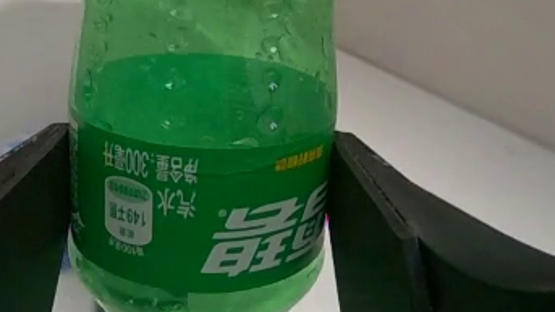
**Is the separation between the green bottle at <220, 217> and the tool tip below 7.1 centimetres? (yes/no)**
Yes.

